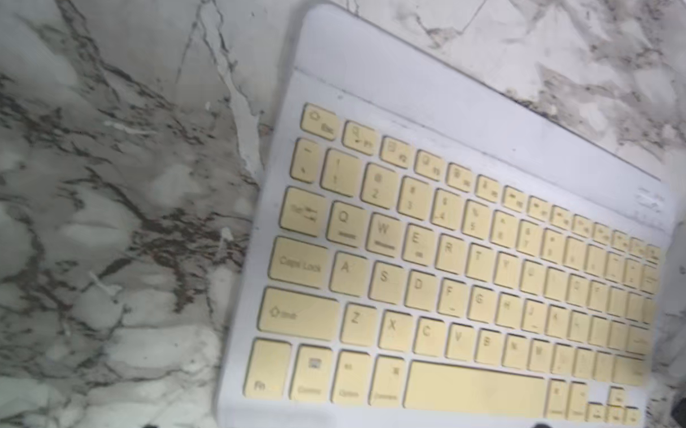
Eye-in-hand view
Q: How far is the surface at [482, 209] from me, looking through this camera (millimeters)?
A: 176 millimeters
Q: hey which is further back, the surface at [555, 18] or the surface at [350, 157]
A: The surface at [555, 18]
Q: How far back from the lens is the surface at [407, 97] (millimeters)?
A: 160 millimeters
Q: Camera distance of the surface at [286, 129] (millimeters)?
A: 138 millimeters
